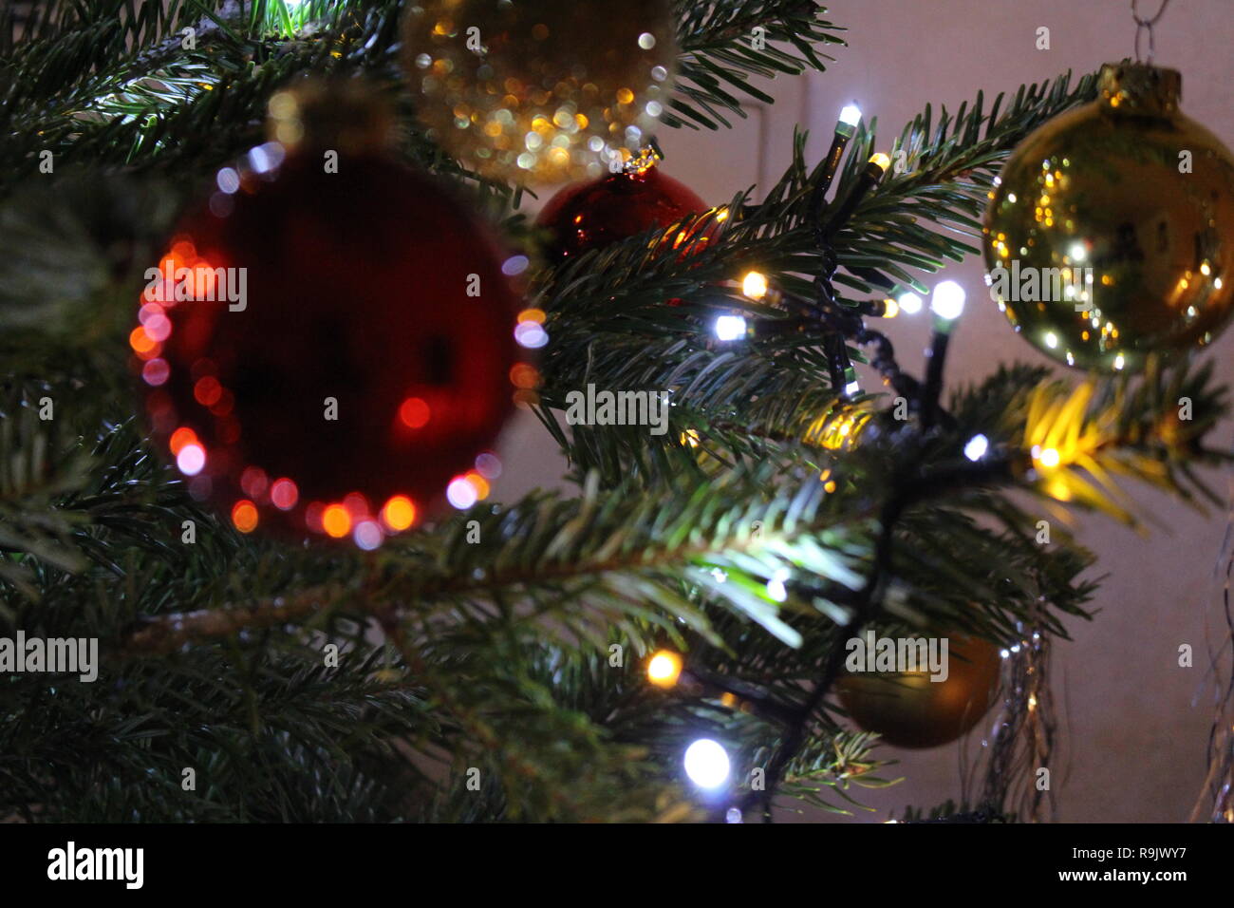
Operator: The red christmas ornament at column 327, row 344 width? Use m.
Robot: 0.059
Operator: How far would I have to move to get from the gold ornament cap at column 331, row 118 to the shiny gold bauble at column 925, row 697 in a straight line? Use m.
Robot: 0.380
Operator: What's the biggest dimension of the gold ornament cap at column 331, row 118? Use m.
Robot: 0.020
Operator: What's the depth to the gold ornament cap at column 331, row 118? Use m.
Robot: 0.272
